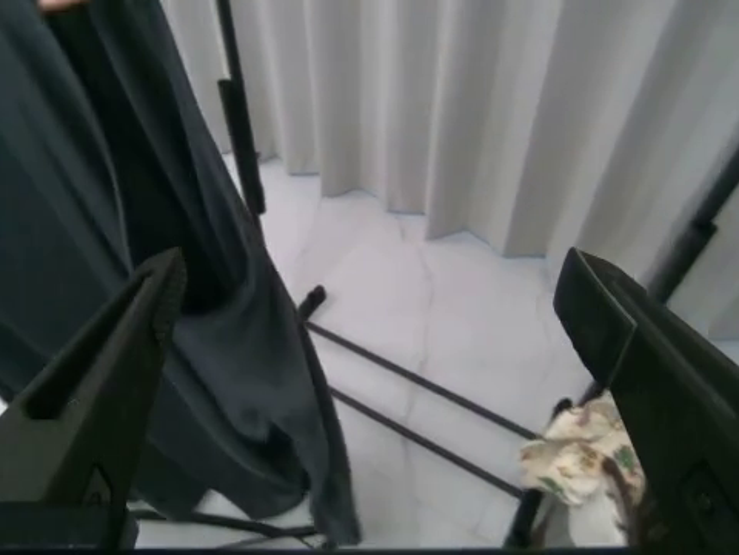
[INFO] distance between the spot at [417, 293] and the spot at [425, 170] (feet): 1.3
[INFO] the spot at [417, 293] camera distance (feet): 4.9
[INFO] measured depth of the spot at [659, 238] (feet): 4.1
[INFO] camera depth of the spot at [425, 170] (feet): 5.1
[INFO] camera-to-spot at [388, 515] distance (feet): 3.5
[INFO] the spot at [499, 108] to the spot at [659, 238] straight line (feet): 1.7
